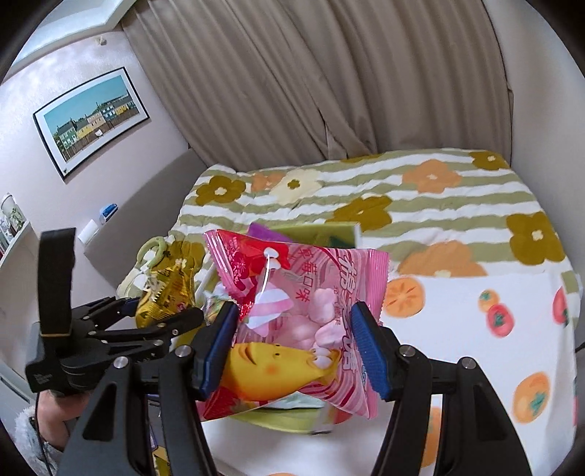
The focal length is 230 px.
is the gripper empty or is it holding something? it's holding a shiny pink package between its fingers.
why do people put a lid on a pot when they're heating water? the lid traps heat so the water boils faster.
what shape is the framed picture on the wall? it's rectangular, though it looks tilted from this angle.
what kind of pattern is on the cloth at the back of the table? it has wavy green and white stripes with flower shapes on it.
Range to the pink marshmallow bag near x=304, y=311? Use a full sentence. The depth of the pink marshmallow bag near x=304, y=311 is 11.6 centimetres.
